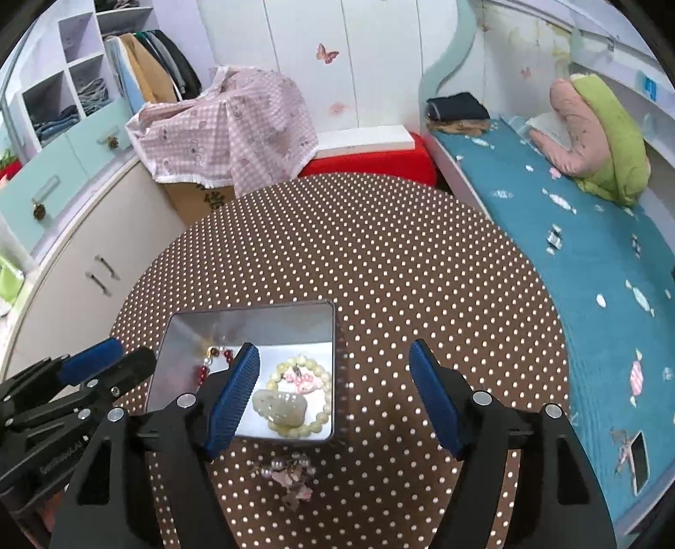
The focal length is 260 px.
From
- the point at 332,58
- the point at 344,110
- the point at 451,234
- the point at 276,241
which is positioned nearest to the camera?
the point at 451,234

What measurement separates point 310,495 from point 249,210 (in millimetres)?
387

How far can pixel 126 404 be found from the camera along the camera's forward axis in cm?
20.7

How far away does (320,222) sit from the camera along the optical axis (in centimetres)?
34.6

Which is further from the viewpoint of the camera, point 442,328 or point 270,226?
point 270,226

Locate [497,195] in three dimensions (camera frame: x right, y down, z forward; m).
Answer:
(0.564, -0.281, 0.786)

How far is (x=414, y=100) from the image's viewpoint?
4.184 ft

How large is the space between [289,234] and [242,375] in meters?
0.27

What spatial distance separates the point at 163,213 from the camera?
942 millimetres

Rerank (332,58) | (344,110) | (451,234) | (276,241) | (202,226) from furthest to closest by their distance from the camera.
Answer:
(344,110)
(332,58)
(202,226)
(276,241)
(451,234)

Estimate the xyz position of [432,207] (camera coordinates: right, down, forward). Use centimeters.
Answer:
(12.9, -9.1, 33.5)

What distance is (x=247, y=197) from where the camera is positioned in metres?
0.43

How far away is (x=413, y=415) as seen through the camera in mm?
180

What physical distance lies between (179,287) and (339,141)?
1262 mm

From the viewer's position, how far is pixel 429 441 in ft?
0.54

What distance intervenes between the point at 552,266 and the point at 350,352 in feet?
2.27

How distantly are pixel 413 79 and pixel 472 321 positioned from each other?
1.52 meters

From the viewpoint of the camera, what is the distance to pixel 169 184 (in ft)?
3.00

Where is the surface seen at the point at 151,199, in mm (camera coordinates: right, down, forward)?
(-760, -315, 862)

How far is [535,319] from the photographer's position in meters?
0.21

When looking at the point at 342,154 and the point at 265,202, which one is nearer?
the point at 265,202

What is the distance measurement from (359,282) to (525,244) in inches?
25.35

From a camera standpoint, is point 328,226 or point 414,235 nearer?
point 414,235
